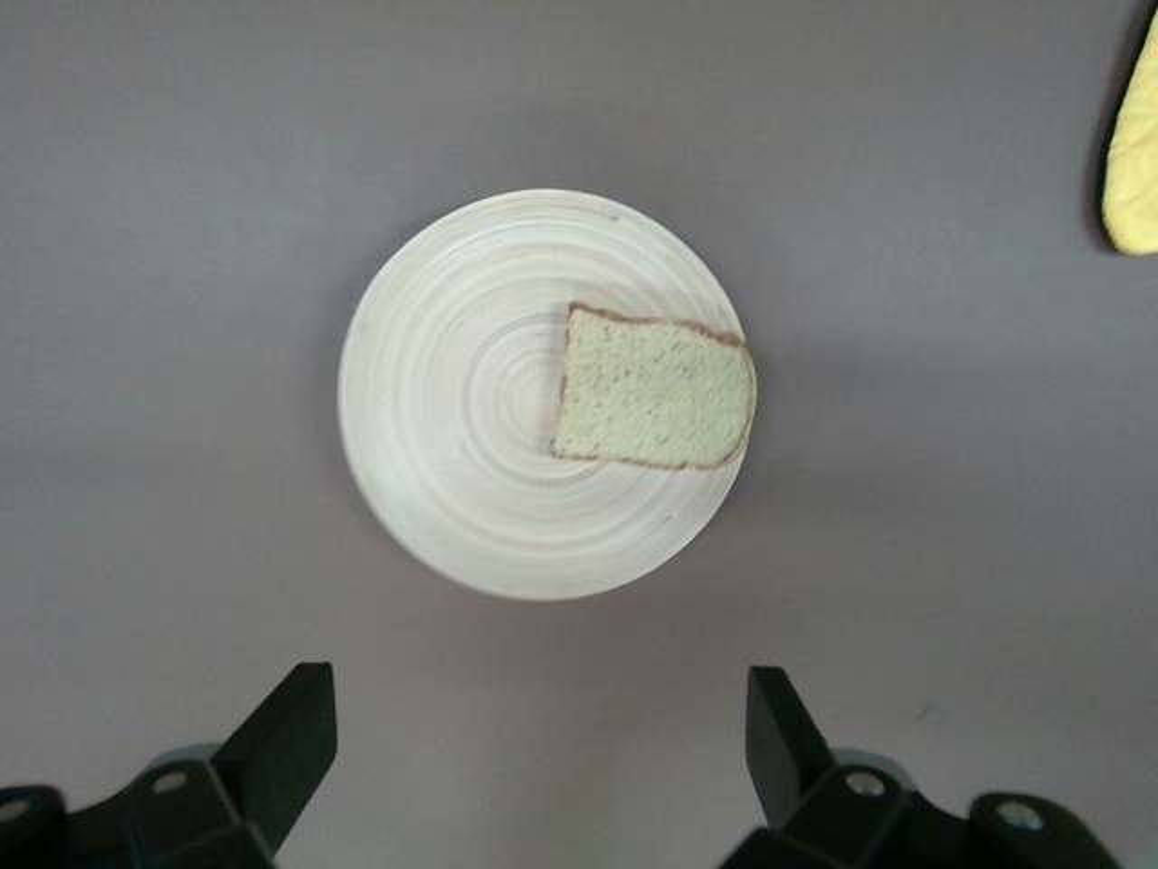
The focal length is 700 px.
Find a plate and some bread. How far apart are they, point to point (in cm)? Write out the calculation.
Plate: at (453, 353), depth ≈ 52.1 cm
Bread: at (657, 393), depth ≈ 51.1 cm
Difference in the image plane ≈ 15.4 cm
Depth difference = 52.1 - 51.1 = 1.0 cm
Distance = √(difference in the image plane² + depth difference²) = √(15.4² + 1.0²) = 15.4 cm
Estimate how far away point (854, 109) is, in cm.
52.1
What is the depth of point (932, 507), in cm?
59.5
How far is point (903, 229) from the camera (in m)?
0.542
